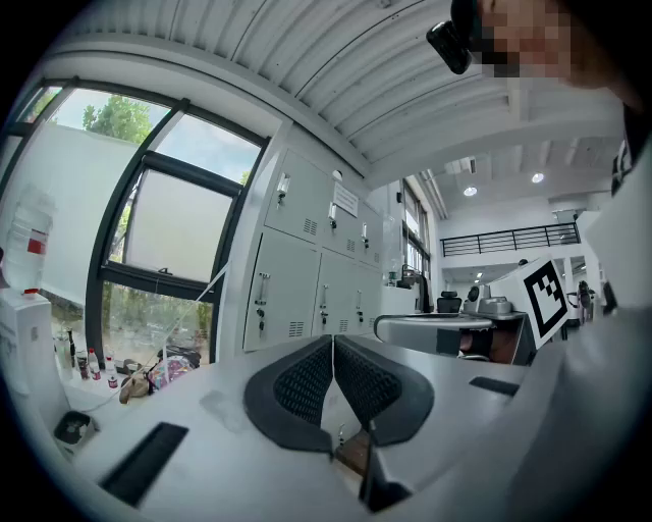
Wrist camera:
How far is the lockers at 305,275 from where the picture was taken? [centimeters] roughly 64.6 cm
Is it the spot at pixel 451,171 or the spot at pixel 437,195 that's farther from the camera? the spot at pixel 437,195
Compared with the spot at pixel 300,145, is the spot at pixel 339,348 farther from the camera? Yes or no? no
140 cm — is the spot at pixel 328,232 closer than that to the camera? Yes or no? yes
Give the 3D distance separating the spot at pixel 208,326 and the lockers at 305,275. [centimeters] roughly 93.5 cm
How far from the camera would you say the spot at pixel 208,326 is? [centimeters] roughly 91.7 cm
